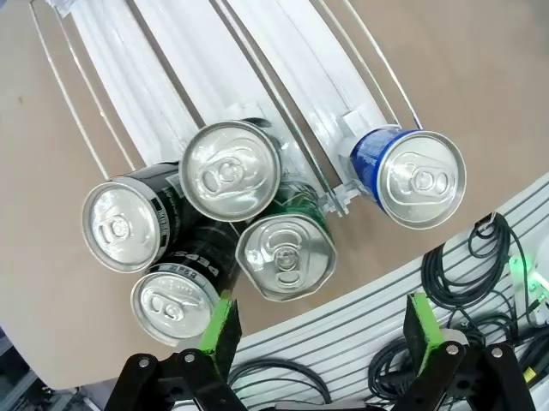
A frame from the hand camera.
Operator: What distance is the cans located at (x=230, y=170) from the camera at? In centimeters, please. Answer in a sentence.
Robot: From where the picture was taken, the cans located at (x=230, y=170) are about 15.1cm away.
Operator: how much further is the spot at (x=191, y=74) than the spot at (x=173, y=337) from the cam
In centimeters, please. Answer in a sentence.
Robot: Taking the spot at (x=173, y=337) as the reference, the spot at (x=191, y=74) is farther away by 9.2cm.
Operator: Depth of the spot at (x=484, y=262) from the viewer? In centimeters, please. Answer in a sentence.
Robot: From the look of it, the spot at (x=484, y=262) is 44.0cm from the camera.
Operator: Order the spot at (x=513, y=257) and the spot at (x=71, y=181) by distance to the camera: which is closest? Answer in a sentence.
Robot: Comparing the spot at (x=513, y=257) with the spot at (x=71, y=181), the nearer to the camera is the spot at (x=71, y=181).
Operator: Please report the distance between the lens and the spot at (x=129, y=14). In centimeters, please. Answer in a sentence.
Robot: Looking through the camera, the spot at (x=129, y=14) is about 25.4cm away.
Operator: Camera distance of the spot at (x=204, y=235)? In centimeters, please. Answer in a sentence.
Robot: The estimated depth of the spot at (x=204, y=235) from the camera is 20.9cm.
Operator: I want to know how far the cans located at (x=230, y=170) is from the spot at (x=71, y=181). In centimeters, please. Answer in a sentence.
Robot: Going straight from the cans located at (x=230, y=170) to the spot at (x=71, y=181) covers 27.0cm.
